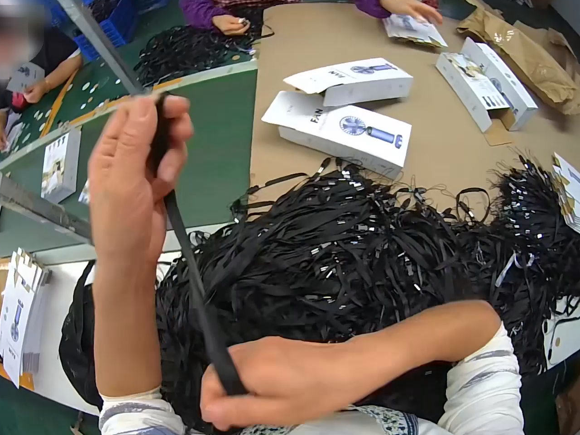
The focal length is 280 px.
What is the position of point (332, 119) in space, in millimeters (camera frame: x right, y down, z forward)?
(78, -173, 467)

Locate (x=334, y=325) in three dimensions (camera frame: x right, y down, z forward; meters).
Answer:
(0.058, 0.135, 0.329)

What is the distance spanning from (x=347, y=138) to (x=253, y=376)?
1.298 feet

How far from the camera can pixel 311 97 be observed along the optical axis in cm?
49.3

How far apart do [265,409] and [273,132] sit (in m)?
0.468

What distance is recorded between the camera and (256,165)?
501 mm

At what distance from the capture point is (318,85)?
1.410 feet

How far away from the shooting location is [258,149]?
0.513 meters

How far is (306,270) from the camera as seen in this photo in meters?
0.366

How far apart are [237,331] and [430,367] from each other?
0.279 meters

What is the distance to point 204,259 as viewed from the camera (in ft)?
1.358

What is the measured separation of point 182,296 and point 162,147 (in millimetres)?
285

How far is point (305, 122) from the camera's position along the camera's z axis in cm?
46.5

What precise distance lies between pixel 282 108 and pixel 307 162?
0.355 ft

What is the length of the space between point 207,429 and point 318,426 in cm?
24.3

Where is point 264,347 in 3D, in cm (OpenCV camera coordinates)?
(-1.5, 8.3, 16.4)

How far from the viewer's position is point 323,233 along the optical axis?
40.6cm

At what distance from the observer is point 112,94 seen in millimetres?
702
